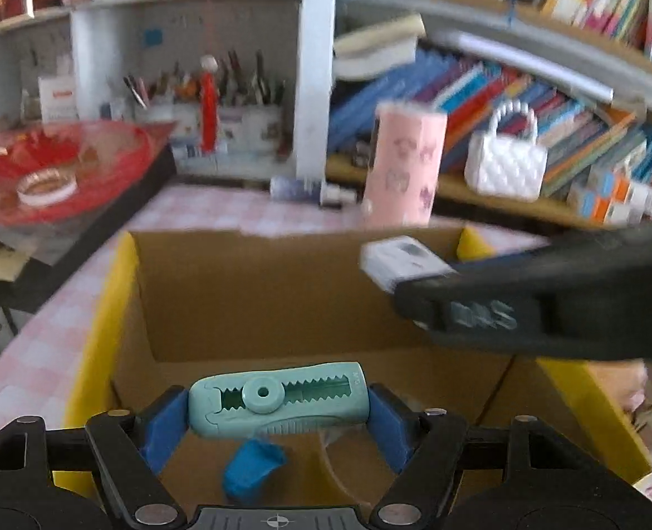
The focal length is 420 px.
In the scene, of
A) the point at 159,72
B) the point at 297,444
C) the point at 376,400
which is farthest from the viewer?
the point at 159,72

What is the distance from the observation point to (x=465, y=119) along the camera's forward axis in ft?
1.904

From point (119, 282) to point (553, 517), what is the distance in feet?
0.714

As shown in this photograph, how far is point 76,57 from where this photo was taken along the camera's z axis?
0.554 meters

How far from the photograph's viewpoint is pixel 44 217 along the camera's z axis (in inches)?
15.13

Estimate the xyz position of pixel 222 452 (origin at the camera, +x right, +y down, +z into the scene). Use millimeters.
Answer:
(-65, 122, 244)

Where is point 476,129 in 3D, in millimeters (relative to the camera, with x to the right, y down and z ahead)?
(227, -203, 569)

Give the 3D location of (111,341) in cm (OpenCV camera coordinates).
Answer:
(-10.3, 3.6, 17.9)

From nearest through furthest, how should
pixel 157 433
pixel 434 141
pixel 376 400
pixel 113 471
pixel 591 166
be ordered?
pixel 113 471, pixel 157 433, pixel 376 400, pixel 434 141, pixel 591 166

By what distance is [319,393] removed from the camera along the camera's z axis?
0.443 ft

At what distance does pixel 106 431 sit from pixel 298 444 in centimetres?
19.4

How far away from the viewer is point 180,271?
260mm

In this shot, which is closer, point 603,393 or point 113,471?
point 113,471

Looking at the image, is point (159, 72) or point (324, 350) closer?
point (324, 350)

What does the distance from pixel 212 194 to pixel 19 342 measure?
0.351 meters

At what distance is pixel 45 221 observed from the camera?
0.381 meters

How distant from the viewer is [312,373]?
0.457 feet

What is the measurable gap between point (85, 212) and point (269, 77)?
0.460m

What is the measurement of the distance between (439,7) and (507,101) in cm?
17.7

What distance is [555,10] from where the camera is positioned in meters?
0.474

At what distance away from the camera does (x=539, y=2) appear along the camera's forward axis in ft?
1.561

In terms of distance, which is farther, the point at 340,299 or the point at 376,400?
the point at 340,299

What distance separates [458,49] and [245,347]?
51.1 cm
